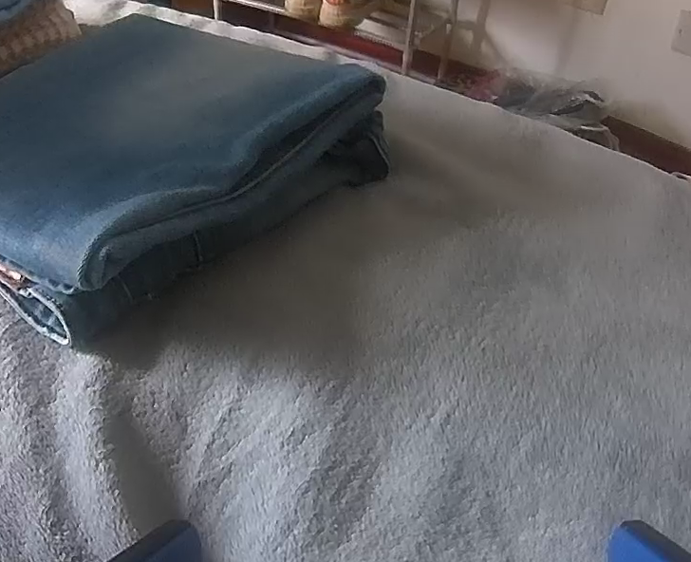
The spot at pixel column 419, row 413 — depth in millimeters? 271 mm
Checking: how far is the spot at pixel column 91, row 446 from the spot at pixel column 113, row 247 in millimeters? 76 mm
How far off is the spot at pixel column 510, row 466 from the spot at pixel column 351, row 333 in millimeters? 89 mm
What's the distance to the spot at pixel column 113, row 247 from the camera position in millimeters? 261 mm
Looking at this photo, what's the depth of the spot at pixel column 91, row 446 in millimeters? 251 mm
Tell me the distance from the camera to the spot at pixel column 510, row 466. I need it in millimeters. 255 mm
